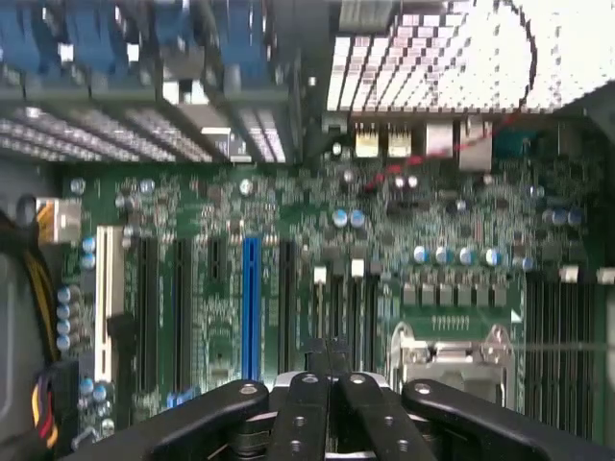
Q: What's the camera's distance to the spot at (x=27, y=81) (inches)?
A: 4.5 inches
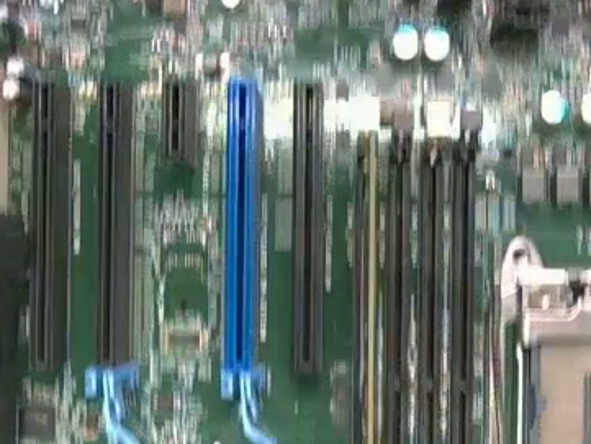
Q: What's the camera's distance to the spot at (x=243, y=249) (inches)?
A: 7.8 inches
